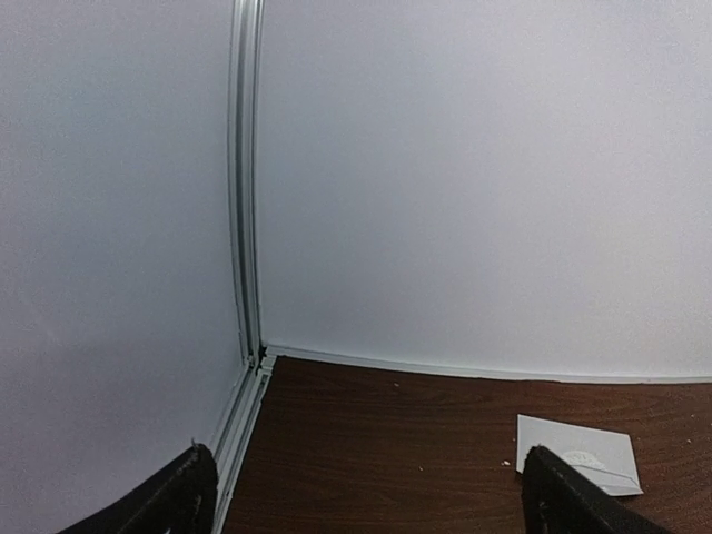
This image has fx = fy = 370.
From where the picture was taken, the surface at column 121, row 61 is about 201 millimeters away.
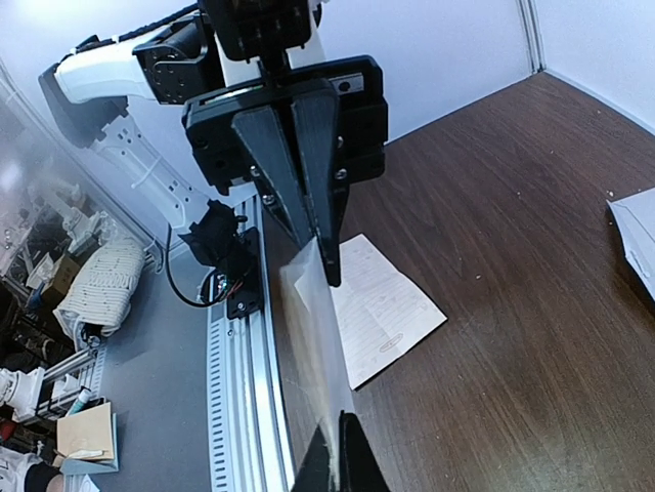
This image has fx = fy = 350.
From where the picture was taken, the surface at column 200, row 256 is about 520 millimeters away.
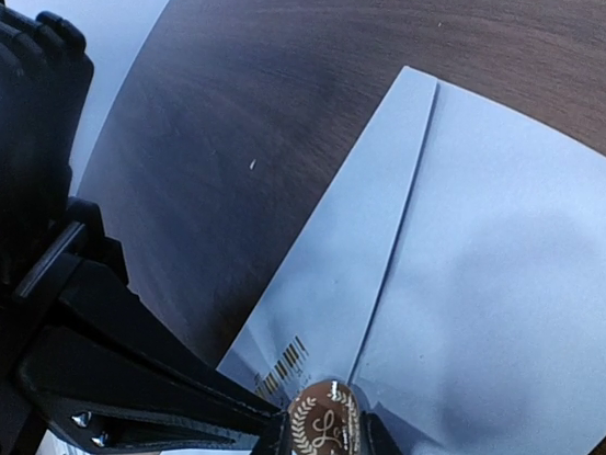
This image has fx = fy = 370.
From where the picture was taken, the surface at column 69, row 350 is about 83 millimeters away.
